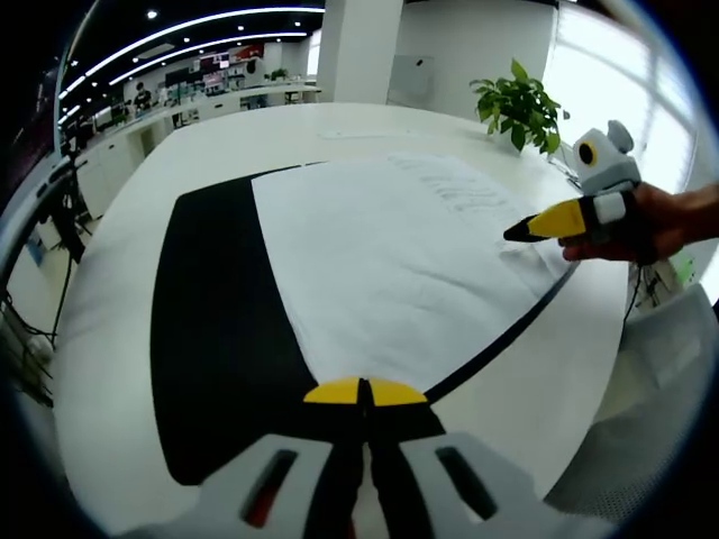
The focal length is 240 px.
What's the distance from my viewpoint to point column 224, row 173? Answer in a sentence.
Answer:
The estimated depth of point column 224, row 173 from the camera is 0.287 m.
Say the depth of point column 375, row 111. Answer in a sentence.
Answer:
The depth at point column 375, row 111 is 0.749 m.
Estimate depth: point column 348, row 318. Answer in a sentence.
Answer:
The distance from the camera to point column 348, row 318 is 0.148 m.
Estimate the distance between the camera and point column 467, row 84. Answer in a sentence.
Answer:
The camera is separated from point column 467, row 84 by 1.919 m.
